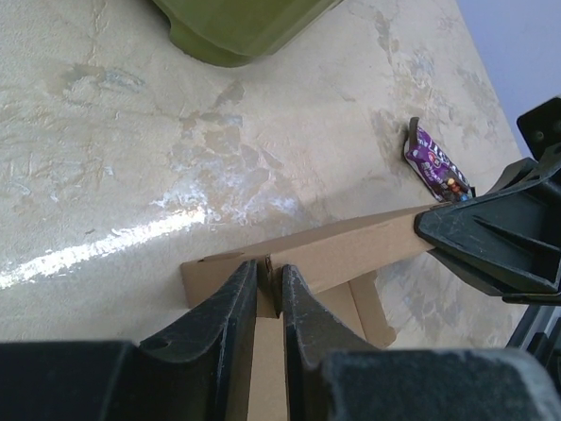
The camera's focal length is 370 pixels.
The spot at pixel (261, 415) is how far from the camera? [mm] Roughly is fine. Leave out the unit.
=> 215
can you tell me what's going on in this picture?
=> black robot grippers are handling a brown cardboard box on a speckled beige surface, with a green container and a small purple packet nearby.
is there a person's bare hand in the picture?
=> no, there's no bare hand in view.
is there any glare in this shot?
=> yes, a bright streak on the left
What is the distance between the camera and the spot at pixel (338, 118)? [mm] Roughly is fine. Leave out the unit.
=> 329
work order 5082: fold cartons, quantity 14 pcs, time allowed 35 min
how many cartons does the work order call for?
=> 14 pcs
